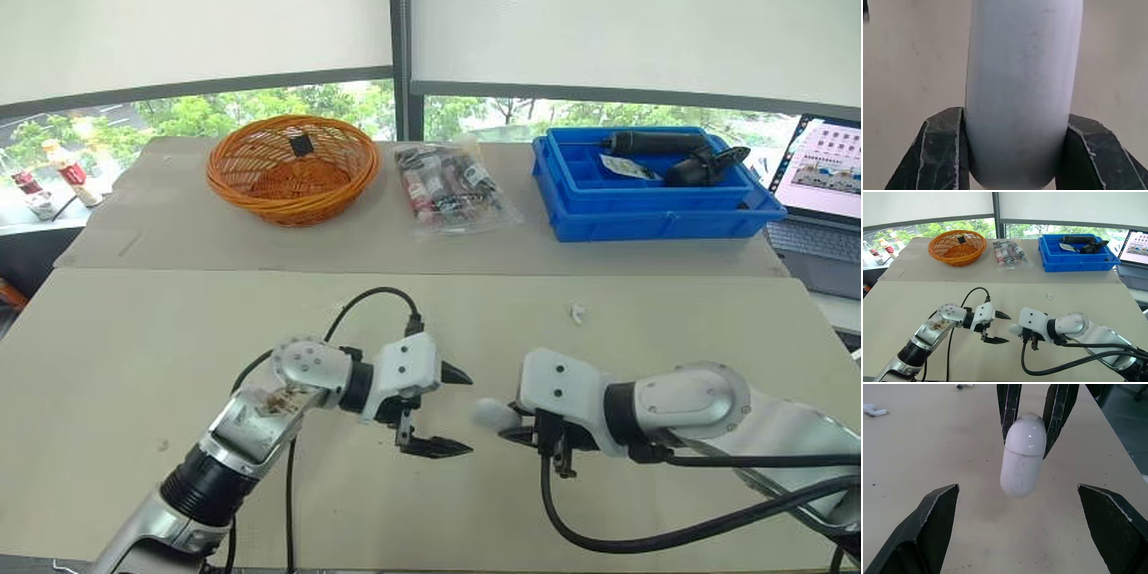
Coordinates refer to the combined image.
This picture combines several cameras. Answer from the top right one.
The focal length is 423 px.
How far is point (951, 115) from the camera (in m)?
0.09
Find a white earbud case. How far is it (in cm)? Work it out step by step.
Pixel: (1023, 62)
Edge pixels: (967, 63), (1075, 73)
Size in the image = √((1075 - 967)² + (73 - 63)²) = 108 px
Actual size ≈ 2.1 cm
Depth = focal length · actual size / size in the image = 423 · 2.1 / 108 = 8.2 cm
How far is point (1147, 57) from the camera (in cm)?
16.1
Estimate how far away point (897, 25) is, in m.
0.16
